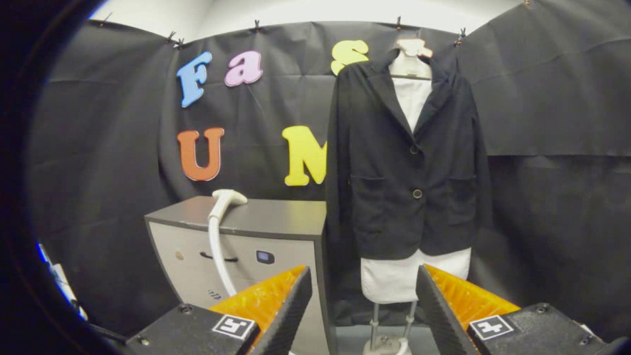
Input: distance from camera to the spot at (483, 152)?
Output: Around 532 mm
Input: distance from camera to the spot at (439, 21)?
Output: Around 887 mm
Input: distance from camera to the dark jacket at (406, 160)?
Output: Around 529 mm
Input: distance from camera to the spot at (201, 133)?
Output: Around 1077 mm
